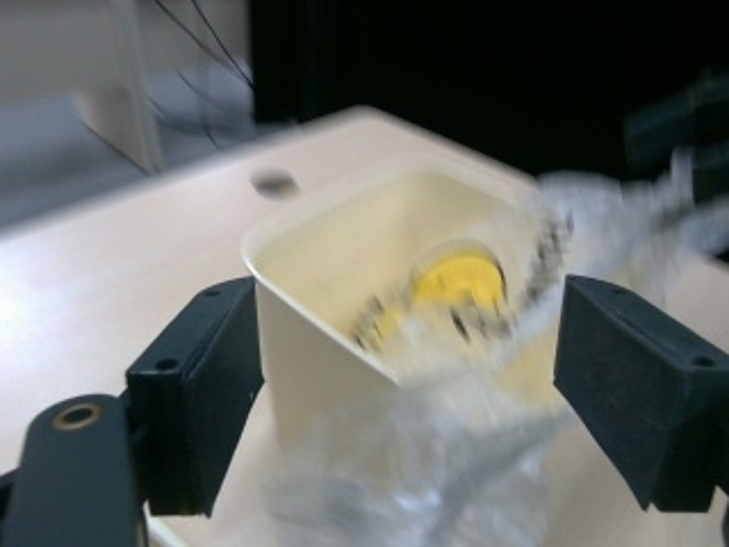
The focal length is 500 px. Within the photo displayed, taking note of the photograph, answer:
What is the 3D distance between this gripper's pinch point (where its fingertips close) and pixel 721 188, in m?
0.193

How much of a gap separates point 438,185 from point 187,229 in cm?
27.6

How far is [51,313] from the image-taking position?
15.27 inches

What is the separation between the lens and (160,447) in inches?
2.75

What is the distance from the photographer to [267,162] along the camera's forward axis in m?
0.607

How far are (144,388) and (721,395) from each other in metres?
0.078

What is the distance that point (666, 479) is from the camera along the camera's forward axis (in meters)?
0.071

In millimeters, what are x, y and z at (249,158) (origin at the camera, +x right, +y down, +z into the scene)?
(-141, -141, 610)

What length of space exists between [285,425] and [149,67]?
169.5 centimetres

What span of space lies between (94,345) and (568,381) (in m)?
0.362

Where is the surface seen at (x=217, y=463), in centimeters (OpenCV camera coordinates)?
(-2.3, 3.0, 7.8)

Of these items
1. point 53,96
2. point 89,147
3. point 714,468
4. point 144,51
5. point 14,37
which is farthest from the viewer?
point 89,147

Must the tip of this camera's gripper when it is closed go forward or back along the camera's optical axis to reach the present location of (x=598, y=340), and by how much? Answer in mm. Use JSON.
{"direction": "back", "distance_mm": 27}

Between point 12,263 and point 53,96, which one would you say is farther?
point 53,96

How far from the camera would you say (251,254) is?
0.242 m

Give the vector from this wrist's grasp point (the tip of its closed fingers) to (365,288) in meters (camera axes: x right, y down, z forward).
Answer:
(-0.010, 0.003, 0.225)

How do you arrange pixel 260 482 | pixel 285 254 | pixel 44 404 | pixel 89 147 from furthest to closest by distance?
1. pixel 89 147
2. pixel 44 404
3. pixel 260 482
4. pixel 285 254

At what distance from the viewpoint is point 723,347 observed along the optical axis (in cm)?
42.0

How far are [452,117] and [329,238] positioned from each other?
1.083m

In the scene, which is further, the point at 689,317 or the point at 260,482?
the point at 689,317

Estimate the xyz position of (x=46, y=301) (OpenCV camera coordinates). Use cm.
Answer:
(-25.4, 2.3, 39.6)

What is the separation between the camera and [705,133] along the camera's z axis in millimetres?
269

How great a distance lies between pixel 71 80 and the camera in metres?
1.488

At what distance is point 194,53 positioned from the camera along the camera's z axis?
172.1cm

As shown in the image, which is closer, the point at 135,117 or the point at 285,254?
the point at 285,254

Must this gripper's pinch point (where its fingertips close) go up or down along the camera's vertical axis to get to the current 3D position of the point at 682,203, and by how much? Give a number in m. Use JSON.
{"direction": "up", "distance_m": 0.041}

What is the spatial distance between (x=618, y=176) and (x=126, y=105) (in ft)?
5.054
